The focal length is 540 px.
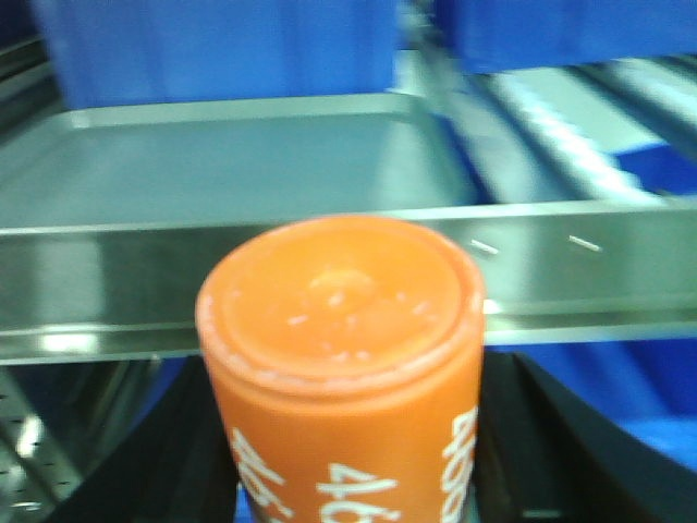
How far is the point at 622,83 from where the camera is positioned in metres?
0.623

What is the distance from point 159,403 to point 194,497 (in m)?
0.022

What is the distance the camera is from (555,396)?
87 mm

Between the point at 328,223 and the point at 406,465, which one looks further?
the point at 328,223

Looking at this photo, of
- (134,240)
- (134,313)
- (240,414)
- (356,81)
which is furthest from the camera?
(356,81)

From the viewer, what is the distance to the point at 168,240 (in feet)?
0.990

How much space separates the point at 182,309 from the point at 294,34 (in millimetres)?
276

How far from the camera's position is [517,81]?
24.16 inches

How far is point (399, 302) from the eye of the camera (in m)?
0.083

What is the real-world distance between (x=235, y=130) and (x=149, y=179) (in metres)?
0.100

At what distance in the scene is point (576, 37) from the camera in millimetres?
658

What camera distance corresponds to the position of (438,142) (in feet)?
1.483

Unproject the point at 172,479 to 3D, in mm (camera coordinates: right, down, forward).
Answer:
(-25, 33, 76)

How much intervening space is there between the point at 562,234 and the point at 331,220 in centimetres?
24.8

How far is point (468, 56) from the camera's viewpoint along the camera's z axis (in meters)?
0.518

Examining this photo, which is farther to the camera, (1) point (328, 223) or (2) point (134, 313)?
(2) point (134, 313)

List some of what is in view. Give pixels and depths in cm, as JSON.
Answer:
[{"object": "orange capacitor", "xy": [340, 361], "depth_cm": 7.3}, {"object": "shallow steel tray", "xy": [241, 163], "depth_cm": 43.6}]

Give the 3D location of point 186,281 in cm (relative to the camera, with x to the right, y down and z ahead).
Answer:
(-9.7, 2.3, 32.3)
